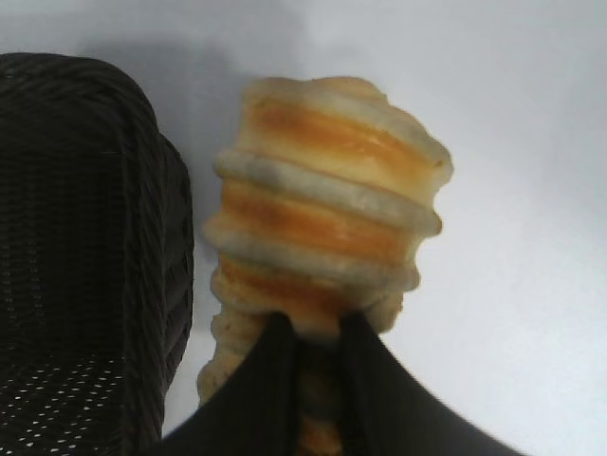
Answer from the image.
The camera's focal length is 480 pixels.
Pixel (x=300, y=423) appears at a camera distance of 107 mm.
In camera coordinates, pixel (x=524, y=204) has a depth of 325 mm.
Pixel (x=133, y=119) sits 229 mm from the camera.
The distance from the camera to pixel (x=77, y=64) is 234 mm.
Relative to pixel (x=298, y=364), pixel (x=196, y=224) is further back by 252 mm.
